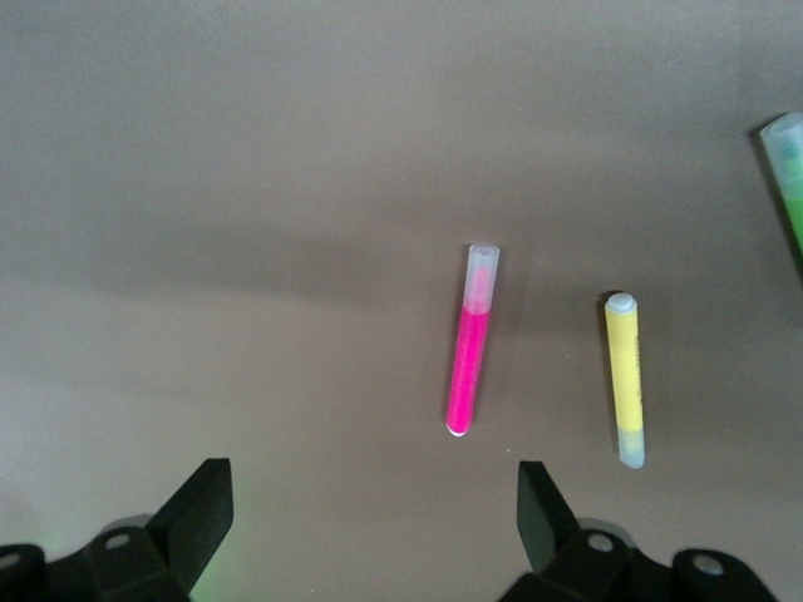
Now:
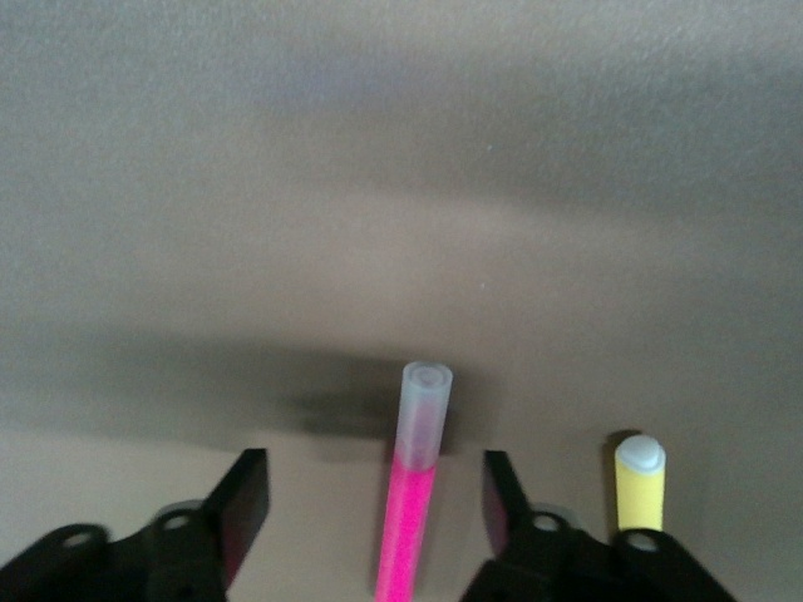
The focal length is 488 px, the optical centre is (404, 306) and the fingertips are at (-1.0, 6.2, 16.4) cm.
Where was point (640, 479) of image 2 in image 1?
[621, 318]
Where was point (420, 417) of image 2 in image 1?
[481, 277]
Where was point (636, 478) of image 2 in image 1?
[619, 318]
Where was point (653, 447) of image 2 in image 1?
[629, 298]
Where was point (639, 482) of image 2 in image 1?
[621, 321]
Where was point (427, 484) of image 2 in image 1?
[484, 324]
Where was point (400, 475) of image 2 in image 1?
[467, 318]
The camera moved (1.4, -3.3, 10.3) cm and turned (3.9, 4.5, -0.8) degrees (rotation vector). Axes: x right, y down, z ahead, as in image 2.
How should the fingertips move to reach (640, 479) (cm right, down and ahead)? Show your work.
Same point in image 1: (621, 318)
Lens distortion: small
Without the rotation = (621, 318) rotated by (-3.9, -4.5, 0.8) degrees = (577, 353)
Parallax in y = 353 - 479 = -126 px
Pixels from centre = 353 - 306 = 47 px
Depth = (focal length · move down - pixels from centre · move ahead) / parallax = (488 · (-3.3) - 47 · 10.3) / (-126) = (-1610.4 - 484.1) / (-126) = -2094.5 / (-126) = 16.6 cm
Right of the camera = (x - centre x) · depth / focal length = (640 - 404) · 16.6 / 488 = 8.0 cm
Down from the camera = (y - centre y) · depth / focal length = (479 - 306) · 16.6 / 488 = 5.9 cm
Offset = (right, down, depth) - fingertips = (8.0, 5.9, 16.6) - (-1.0, 6.2, 16.4) = (9.0, -0.3, 0.2) cm
If I closed now, would that point be between the fingertips? no
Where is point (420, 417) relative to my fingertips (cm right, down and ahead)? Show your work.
Same point in image 1: (481, 277)
Lens distortion: small
Without the rotation = (481, 277) rotated by (-3.9, -4.5, 0.8) degrees = (442, 311)
Parallax in y = 311 - 417 = -106 px
Pixels from centre = 311 - 306 = 5 px
Depth = (focal length · move down - pixels from centre · move ahead) / parallax = (488 · (-3.3) - 5 · 10.3) / (-106) = (-1610.4 - 51.5) / (-106) = -1661.9 / (-106) = 15.7 cm
Right of the camera = (x - centre x) · depth / focal length = (420 - 404) · 15.7 / 488 = 0.5 cm
Down from the camera = (y - centre y) · depth / focal length = (417 - 306) · 15.7 / 488 = 3.6 cm
Offset = (right, down, depth) - fingertips = (0.5, 3.6, 15.7) - (-1.0, 6.2, 16.4) = (1.5, -2.6, -0.7) cm
If I closed now, would that point be between the fingertips? no
